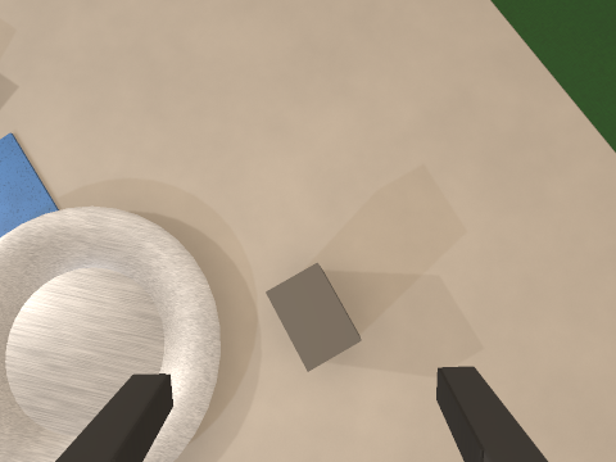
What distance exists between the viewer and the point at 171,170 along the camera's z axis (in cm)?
33.7

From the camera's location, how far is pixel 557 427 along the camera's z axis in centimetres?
27.6

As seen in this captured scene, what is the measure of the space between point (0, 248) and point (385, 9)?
0.342 metres

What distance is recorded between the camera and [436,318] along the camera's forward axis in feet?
0.973

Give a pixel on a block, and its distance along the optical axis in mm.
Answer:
[313,316], 253 mm

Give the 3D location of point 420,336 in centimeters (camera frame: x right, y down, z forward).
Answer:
(7.9, 7.4, 29.6)

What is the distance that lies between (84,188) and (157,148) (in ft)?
0.209

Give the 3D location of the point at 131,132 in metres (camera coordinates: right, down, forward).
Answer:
(-0.138, -0.077, 0.346)

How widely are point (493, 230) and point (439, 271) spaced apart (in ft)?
0.163

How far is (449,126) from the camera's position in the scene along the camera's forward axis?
321 millimetres

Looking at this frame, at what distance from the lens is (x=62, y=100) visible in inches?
14.05

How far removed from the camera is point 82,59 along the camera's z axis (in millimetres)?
362

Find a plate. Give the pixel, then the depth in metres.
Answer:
(72,335), 0.314 metres

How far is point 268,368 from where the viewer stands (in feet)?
0.992

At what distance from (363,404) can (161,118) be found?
0.264m

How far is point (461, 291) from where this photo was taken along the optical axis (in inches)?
11.74

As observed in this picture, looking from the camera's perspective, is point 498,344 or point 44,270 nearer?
point 498,344
